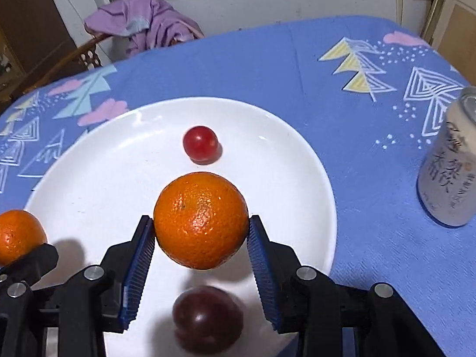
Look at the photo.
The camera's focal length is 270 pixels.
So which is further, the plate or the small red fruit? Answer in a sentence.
The plate is further away.
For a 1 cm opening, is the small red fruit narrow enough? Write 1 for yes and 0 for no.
0
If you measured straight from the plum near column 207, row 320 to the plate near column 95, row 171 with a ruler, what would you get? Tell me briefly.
19.4 cm or so.
